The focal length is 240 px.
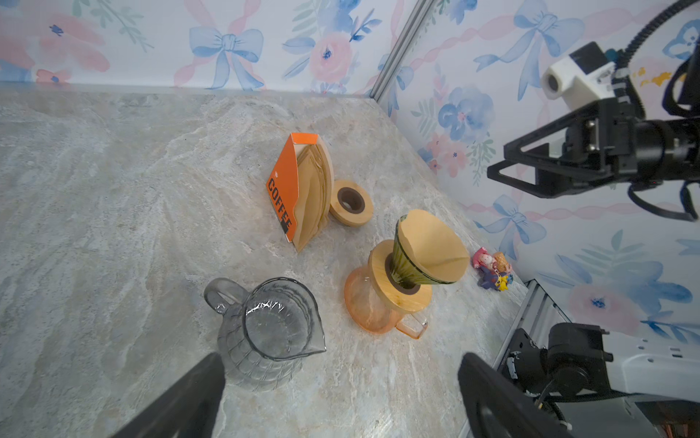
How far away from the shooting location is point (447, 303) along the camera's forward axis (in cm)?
49.5

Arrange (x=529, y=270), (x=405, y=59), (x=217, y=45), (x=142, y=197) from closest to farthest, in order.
(x=142, y=197), (x=217, y=45), (x=529, y=270), (x=405, y=59)

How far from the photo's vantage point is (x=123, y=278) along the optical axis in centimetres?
28.5

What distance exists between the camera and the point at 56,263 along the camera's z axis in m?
0.266

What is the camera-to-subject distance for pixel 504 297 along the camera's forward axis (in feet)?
1.917

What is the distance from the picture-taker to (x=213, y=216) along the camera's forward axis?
37.2 cm

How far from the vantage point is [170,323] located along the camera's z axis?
28.3 cm

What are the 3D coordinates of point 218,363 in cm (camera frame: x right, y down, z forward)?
(-4.6, 4.8, 9.0)

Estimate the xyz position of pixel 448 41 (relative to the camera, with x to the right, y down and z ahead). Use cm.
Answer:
(29.0, -47.6, 68.3)

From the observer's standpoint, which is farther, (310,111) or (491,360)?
(310,111)

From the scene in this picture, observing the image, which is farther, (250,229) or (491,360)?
(491,360)

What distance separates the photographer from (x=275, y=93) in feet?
1.967

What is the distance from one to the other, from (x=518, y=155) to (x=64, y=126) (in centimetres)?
59.0

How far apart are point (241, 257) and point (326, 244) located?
142mm

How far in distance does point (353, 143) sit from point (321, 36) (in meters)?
0.250

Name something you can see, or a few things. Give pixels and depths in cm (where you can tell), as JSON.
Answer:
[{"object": "green ribbed glass dripper", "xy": [405, 265]}, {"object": "orange filter box", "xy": [290, 181], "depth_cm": 37.0}, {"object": "clear glass pitcher", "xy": [272, 333]}]

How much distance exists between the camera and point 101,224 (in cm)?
30.3

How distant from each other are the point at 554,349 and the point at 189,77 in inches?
31.54
